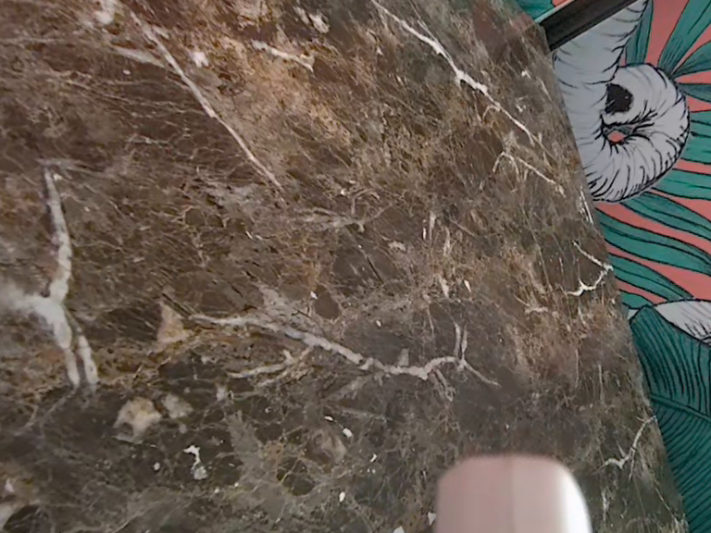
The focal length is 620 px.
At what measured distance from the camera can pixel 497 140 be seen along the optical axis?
0.561m

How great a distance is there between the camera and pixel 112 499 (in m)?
0.217

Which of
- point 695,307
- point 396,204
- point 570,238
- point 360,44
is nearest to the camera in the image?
point 396,204

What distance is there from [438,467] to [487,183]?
0.816 feet

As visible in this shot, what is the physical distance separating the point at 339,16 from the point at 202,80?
0.142m

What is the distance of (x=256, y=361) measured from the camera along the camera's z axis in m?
0.280

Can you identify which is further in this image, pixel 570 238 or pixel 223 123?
pixel 570 238

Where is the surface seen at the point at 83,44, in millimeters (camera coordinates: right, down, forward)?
(-97, -75, 277)

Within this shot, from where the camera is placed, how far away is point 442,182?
0.456m

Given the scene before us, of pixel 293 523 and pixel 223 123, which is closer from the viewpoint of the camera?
pixel 293 523

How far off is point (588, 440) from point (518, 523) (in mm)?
485

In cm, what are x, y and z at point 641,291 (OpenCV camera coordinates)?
(37.1, 2.8, 75.8)

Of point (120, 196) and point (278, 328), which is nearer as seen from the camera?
point (120, 196)

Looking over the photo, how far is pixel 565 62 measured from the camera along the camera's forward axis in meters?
0.848

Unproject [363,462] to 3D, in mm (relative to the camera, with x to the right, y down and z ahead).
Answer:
(5, 90, 303)

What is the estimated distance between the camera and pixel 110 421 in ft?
0.746

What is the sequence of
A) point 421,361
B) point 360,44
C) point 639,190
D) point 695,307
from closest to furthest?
1. point 421,361
2. point 360,44
3. point 695,307
4. point 639,190

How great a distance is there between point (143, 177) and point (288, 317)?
0.257 ft

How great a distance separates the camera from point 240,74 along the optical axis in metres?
0.338

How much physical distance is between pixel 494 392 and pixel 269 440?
0.195m

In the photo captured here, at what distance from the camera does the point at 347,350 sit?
32.3 cm

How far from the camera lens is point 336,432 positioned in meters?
0.298

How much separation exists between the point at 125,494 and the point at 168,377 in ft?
0.139
